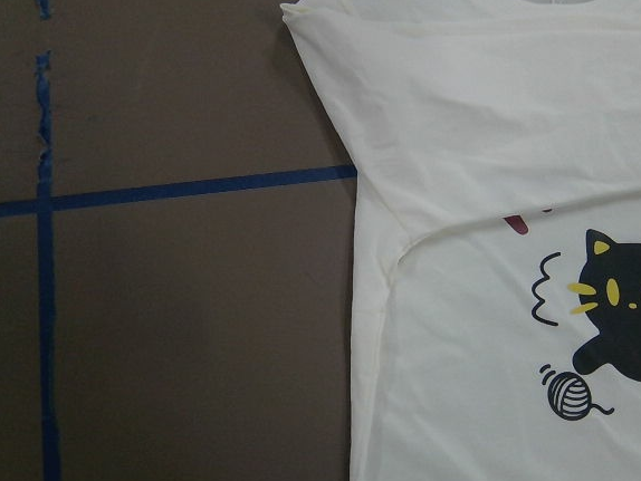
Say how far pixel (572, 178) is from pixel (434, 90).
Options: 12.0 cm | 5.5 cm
12.0 cm
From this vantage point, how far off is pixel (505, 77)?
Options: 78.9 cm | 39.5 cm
39.5 cm
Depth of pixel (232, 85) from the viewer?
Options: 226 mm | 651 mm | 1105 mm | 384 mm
384 mm
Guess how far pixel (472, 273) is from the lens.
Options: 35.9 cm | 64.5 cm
35.9 cm
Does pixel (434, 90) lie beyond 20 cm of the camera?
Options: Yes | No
Yes
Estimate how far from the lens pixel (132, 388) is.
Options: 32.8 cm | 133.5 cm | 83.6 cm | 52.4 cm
32.8 cm
